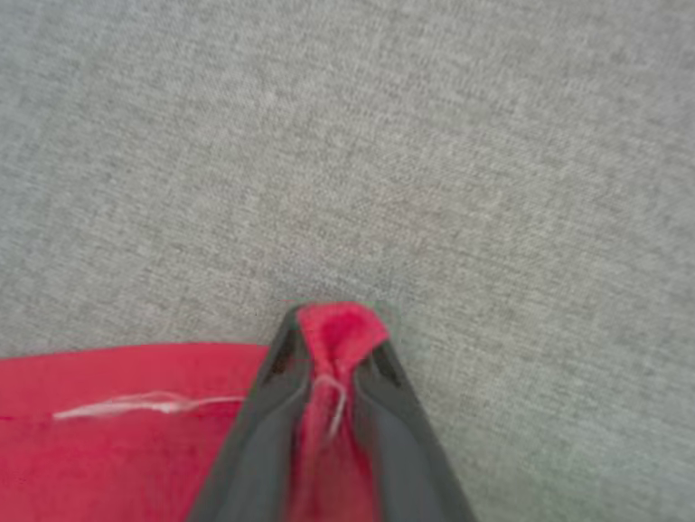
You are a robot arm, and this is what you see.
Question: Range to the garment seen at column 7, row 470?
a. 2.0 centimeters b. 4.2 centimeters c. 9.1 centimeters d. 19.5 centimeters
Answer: c.

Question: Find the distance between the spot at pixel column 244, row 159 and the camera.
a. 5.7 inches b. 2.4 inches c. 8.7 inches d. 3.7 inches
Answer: d.

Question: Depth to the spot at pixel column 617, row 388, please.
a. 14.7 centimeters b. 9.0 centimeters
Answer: b.

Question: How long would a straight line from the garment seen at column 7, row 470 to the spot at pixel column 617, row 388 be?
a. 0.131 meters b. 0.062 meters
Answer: a.

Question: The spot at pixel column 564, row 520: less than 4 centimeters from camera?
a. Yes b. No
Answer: b.

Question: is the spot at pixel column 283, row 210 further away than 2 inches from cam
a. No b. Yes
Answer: b.

